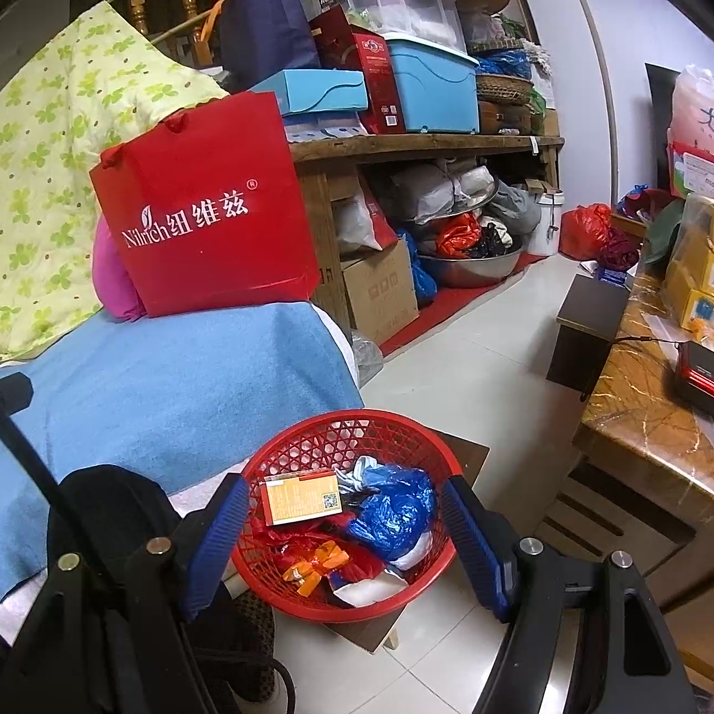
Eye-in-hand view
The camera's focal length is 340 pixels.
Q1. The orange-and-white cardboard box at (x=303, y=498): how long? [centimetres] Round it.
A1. 8 cm end to end.

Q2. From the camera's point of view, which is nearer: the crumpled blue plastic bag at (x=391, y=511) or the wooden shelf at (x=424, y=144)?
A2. The nearer one is the crumpled blue plastic bag.

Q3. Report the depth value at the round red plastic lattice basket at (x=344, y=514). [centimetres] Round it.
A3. Looks like 34 cm.

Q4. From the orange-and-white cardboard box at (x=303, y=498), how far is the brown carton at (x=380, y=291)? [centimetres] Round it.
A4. 80 cm

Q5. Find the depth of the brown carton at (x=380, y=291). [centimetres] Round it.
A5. It's 100 cm away.

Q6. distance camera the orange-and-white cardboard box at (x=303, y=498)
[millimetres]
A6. The orange-and-white cardboard box at (x=303, y=498) sits about 330 mm away.

